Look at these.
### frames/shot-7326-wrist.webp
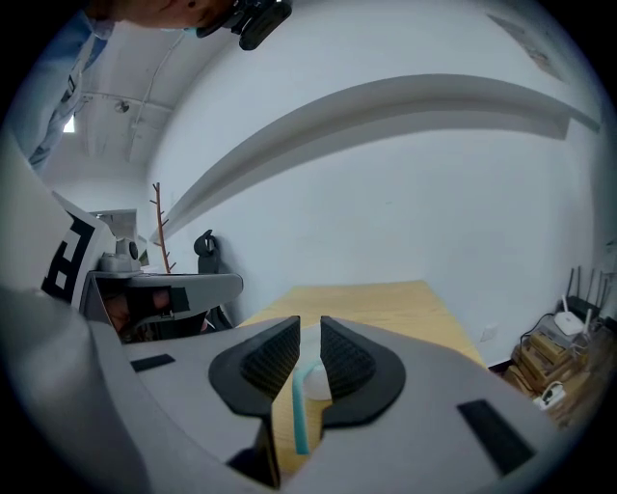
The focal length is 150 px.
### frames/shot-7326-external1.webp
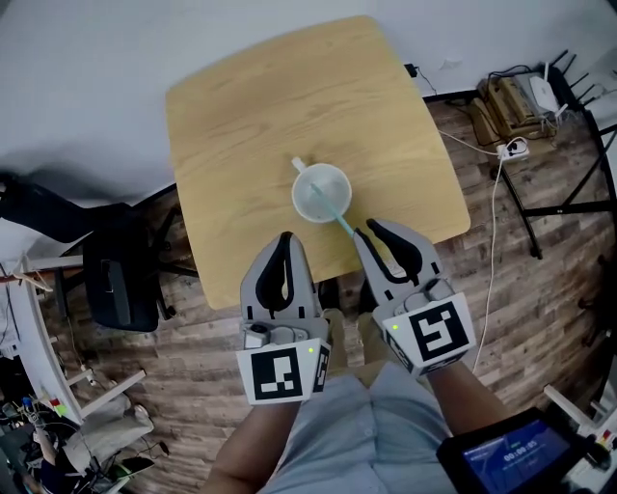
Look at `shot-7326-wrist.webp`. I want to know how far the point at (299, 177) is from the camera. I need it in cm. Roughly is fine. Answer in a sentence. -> The point at (299, 177) appears at a camera distance of 66cm.
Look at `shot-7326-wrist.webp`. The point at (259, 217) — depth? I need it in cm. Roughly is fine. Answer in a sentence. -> The point at (259, 217) lies at roughly 80cm from the camera.
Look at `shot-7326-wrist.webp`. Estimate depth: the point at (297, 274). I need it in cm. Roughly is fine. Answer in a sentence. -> The point at (297, 274) has a depth from the camera of 75cm.
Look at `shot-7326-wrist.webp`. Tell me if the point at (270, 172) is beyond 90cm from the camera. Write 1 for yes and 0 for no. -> 0
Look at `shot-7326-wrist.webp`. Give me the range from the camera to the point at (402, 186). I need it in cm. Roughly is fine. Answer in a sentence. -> The point at (402, 186) has a depth from the camera of 49cm.
